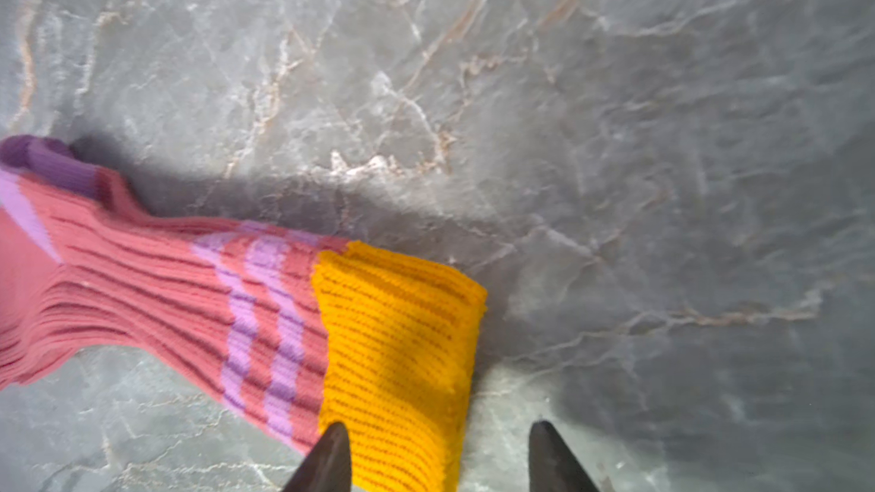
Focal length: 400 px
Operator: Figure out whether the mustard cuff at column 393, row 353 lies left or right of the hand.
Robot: Left.
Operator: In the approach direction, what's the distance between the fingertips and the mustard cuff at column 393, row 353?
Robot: About 0.017 metres.
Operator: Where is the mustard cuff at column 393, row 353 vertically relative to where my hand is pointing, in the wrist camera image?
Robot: Up 0.011 metres.
